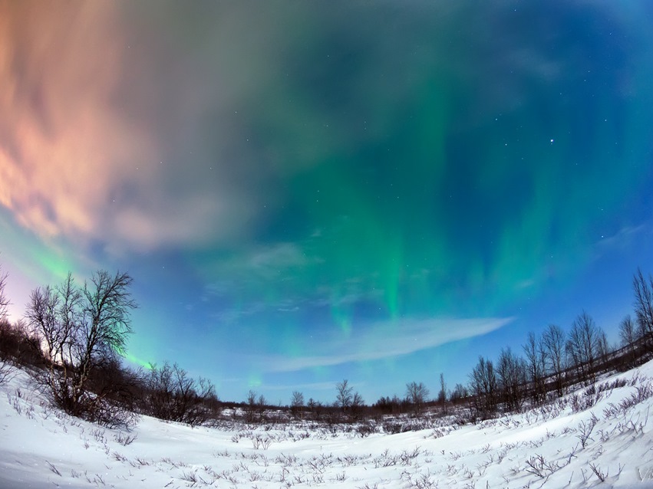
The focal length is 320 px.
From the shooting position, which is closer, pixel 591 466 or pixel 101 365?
pixel 591 466

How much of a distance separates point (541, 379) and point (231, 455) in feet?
179

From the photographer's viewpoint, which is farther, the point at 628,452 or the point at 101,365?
the point at 101,365

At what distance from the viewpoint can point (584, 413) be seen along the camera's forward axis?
32.2ft

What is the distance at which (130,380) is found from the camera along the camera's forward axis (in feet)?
92.9

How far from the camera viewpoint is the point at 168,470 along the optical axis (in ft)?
39.1

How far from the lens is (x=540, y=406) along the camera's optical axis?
65.3 feet

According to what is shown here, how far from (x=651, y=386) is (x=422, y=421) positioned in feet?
181

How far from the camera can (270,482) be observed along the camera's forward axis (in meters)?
10.0

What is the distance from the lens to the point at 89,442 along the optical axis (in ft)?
49.5

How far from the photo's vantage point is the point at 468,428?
1727 centimetres

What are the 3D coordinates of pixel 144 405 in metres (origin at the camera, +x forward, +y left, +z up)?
(40.10, 22.40, -19.85)

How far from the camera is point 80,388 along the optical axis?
80.7 feet

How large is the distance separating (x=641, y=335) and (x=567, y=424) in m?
87.0

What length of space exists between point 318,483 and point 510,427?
875 centimetres

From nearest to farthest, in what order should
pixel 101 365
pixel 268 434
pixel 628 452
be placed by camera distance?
pixel 628 452
pixel 101 365
pixel 268 434

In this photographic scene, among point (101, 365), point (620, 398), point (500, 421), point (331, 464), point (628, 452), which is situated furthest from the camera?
point (101, 365)

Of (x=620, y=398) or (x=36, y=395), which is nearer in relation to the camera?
(x=620, y=398)

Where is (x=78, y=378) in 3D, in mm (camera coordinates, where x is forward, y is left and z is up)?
(25238, 19096, -10316)

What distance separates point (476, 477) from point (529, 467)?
128cm

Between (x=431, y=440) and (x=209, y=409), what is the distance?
251ft

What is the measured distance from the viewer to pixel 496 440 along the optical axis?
11.3 meters

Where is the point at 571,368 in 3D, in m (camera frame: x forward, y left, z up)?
(73.28, -58.73, -29.45)
